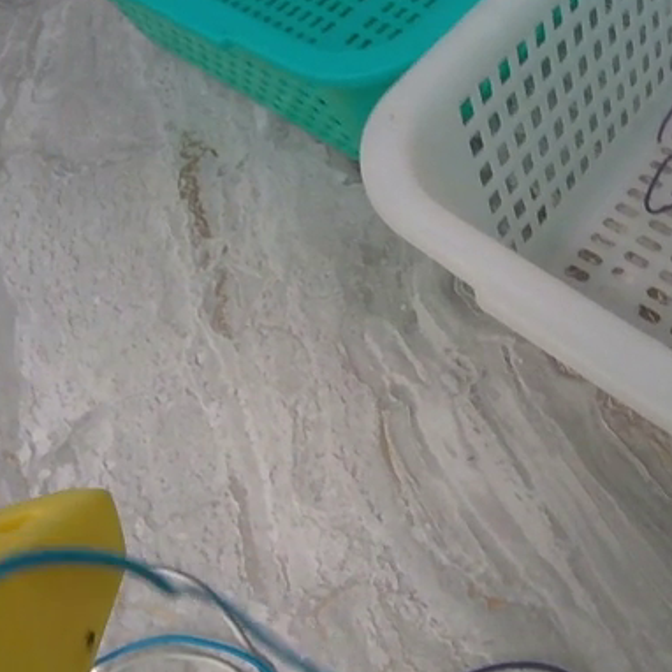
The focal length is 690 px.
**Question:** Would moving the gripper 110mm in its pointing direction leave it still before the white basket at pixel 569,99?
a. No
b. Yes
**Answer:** b.

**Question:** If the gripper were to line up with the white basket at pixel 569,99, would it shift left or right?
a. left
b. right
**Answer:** b.

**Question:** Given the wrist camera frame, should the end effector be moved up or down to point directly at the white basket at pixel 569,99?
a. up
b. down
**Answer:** a.

